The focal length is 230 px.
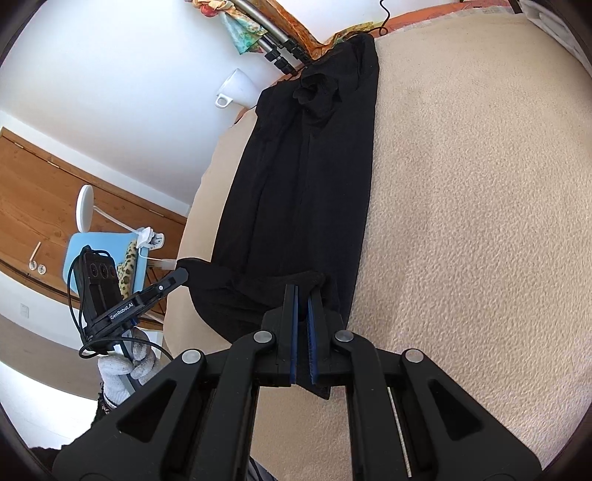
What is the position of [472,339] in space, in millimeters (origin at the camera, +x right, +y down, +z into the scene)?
(88, 53, 80)

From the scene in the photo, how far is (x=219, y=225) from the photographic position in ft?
1.021

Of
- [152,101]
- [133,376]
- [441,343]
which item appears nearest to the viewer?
[441,343]

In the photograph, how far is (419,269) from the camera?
0.118 m

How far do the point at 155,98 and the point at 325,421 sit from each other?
0.866 metres

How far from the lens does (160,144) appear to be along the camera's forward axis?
2.742ft

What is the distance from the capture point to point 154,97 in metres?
0.539

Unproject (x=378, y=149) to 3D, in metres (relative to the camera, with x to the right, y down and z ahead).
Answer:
(0.066, -0.069, 0.170)

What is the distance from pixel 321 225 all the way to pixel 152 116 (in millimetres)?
850

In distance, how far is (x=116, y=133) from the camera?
2.456 feet

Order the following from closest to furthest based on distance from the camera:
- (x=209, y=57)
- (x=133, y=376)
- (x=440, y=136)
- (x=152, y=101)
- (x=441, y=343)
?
(x=441, y=343) < (x=440, y=136) < (x=133, y=376) < (x=209, y=57) < (x=152, y=101)

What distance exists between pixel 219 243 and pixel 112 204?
1.376m

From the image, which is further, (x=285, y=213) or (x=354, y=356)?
(x=285, y=213)

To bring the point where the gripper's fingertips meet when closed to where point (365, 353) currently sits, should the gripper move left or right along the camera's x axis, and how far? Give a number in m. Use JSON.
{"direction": "right", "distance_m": 0.022}

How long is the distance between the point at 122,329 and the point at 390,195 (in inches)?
11.80

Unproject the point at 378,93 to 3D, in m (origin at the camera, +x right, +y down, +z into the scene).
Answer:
(0.082, -0.144, 0.191)

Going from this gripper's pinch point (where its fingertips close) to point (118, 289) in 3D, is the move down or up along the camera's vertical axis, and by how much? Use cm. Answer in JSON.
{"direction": "down", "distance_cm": 4.3}

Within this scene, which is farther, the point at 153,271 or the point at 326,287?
the point at 153,271

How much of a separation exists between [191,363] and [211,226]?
314 mm

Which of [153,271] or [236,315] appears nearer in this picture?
[236,315]

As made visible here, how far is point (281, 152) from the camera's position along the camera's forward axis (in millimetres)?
269

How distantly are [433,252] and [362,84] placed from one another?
0.191m

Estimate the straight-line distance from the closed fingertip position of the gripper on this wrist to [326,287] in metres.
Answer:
0.023

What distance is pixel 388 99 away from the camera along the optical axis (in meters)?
0.178

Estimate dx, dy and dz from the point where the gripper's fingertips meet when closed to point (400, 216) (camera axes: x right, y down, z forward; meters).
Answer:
(0.066, -0.048, 0.010)

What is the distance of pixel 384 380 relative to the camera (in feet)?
0.177

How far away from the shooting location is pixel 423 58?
0.160 metres
